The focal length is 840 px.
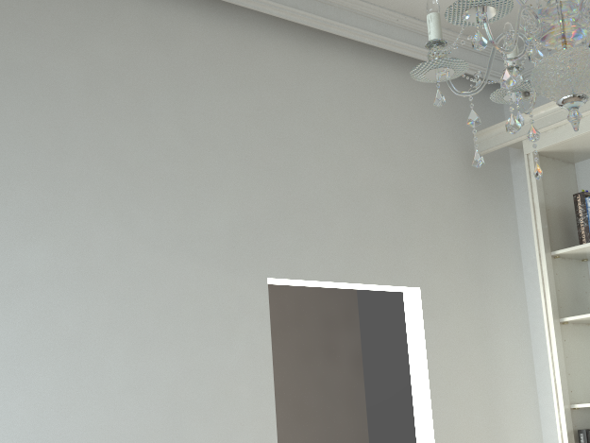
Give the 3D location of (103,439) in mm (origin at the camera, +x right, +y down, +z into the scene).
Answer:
(-674, 767, 2921)

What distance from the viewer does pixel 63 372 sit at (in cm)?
289

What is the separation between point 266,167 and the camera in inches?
144

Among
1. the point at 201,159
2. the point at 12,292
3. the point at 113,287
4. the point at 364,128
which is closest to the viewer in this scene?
the point at 12,292

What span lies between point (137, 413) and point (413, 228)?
1.72 metres

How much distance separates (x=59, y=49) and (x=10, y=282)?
2.99ft

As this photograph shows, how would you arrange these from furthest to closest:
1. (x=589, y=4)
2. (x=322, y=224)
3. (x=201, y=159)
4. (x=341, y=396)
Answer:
(x=341, y=396), (x=322, y=224), (x=201, y=159), (x=589, y=4)

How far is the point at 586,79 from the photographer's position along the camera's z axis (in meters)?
1.64

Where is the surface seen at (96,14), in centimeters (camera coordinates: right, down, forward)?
(-77, -80, 332)

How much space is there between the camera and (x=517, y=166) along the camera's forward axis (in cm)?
466

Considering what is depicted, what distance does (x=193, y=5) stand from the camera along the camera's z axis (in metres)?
3.62

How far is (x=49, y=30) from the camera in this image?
3183mm

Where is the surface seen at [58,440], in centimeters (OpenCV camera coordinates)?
(-80, 74, 283)

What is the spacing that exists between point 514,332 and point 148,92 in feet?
7.56

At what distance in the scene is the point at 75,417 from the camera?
2882 mm

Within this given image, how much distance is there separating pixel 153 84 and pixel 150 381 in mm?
1180

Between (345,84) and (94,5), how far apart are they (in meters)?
1.27

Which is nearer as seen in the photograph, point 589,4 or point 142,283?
point 589,4

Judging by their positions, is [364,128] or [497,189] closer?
[364,128]

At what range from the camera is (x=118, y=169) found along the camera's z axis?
3214 millimetres

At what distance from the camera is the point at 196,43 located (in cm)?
358

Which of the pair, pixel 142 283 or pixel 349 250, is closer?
pixel 142 283

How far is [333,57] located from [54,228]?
5.52 ft
